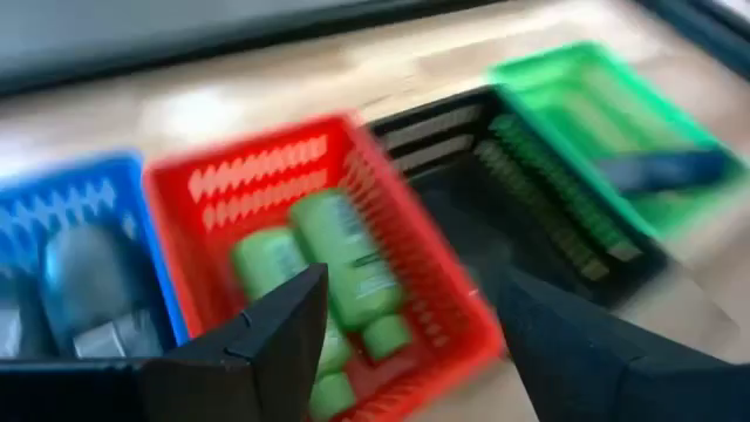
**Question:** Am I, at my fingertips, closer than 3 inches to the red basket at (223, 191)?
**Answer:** No.

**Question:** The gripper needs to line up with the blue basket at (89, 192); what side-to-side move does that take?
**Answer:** The sideways correction needed to align the end effector with the blue basket at (89, 192) is 17.3 centimetres to the left.

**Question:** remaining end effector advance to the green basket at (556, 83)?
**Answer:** The forward distance from the fingertips along the gripper's pointing direction to the green basket at (556, 83) is 27.8 centimetres.

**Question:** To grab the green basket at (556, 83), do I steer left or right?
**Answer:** To grasp the green basket at (556, 83), the jaws have to slide right.

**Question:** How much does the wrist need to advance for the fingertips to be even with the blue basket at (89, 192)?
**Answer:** In the pointing direction, the distance still to close between the jaws and the blue basket at (89, 192) is 10.6 centimetres.

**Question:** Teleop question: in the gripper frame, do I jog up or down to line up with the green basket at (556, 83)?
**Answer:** To aim directly at the green basket at (556, 83), the end effector must shift, in its own frame, up.

